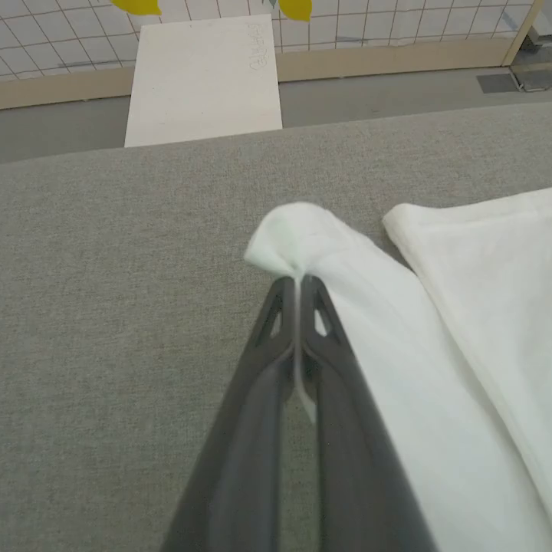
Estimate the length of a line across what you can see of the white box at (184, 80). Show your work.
True span ≈ 22.5 cm
Opposite edges: (133, 86), (277, 72)
Span in the image = √((277 - 133)² + (86 - 72)²) = 145 px
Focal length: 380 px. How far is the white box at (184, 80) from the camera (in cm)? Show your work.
Distance = focal length × true span / span in the image = 380 × 22.5 / 145 = 59.0 cm
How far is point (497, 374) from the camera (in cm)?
16.0
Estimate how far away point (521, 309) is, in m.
0.172
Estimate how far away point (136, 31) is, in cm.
64.1
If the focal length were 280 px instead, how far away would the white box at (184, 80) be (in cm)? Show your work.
Distance = focal length × true span / span in the image = 280 × 22.5 / 145 = 43.4 cm
